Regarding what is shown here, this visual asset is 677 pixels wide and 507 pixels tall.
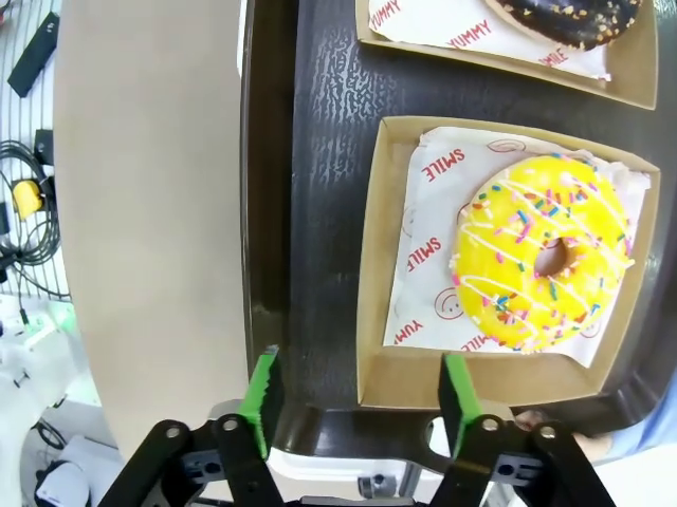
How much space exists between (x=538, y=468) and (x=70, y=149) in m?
0.500

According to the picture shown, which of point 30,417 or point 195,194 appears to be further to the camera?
point 30,417

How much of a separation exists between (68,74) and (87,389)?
0.587 m

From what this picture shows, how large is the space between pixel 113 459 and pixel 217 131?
6.126 ft

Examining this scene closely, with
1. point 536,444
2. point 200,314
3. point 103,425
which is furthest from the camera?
point 103,425

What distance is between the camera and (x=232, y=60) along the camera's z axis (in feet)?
1.112

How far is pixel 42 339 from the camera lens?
530mm

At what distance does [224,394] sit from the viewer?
1.525 ft

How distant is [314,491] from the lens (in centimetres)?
53.0

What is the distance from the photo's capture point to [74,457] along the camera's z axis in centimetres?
137.8

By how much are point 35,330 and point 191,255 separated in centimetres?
44.6

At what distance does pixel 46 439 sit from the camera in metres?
1.447

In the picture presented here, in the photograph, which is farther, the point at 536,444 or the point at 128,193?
the point at 128,193

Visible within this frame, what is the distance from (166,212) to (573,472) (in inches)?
16.38

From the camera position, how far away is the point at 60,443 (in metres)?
1.472

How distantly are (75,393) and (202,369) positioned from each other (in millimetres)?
426

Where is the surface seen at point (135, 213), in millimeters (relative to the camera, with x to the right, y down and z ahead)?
(-234, -54, 386)

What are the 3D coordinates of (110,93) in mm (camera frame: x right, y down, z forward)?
(-258, -187, 341)

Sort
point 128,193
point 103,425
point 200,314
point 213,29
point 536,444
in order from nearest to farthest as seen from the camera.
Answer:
point 536,444
point 213,29
point 128,193
point 200,314
point 103,425

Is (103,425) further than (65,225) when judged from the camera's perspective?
Yes

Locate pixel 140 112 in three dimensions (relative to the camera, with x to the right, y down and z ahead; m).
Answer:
(-0.219, -0.161, 0.351)

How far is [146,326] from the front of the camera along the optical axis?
43.1 centimetres

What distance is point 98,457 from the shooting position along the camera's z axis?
4.738 ft
